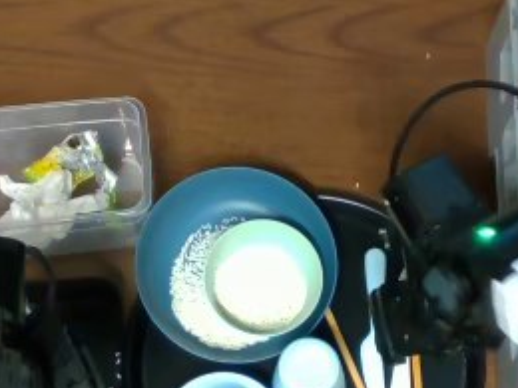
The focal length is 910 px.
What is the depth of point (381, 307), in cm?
76.5
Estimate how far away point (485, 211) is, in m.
0.656
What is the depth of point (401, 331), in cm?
75.2
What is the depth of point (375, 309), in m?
0.776
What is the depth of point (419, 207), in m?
0.676
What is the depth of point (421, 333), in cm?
75.4
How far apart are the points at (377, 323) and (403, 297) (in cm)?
3.2
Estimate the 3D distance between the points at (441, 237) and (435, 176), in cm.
4.7
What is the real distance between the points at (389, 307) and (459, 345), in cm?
6.6
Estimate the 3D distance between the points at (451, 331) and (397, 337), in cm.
5.0
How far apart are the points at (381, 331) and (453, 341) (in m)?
0.062
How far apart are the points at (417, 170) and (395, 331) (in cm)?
15.2
